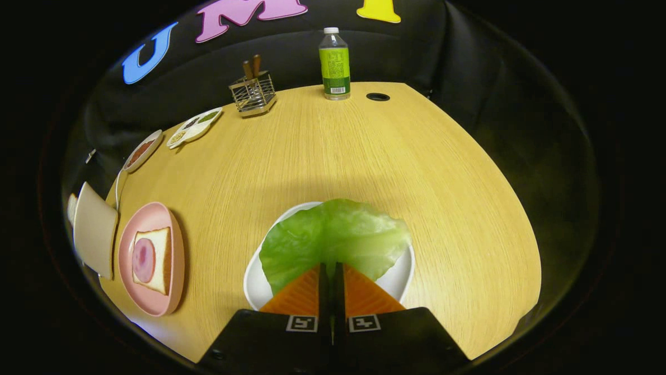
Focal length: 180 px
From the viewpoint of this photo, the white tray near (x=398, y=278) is 0.140 m away.
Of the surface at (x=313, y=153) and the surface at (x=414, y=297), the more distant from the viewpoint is the surface at (x=313, y=153).
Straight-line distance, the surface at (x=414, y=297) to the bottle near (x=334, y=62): 0.447 m.
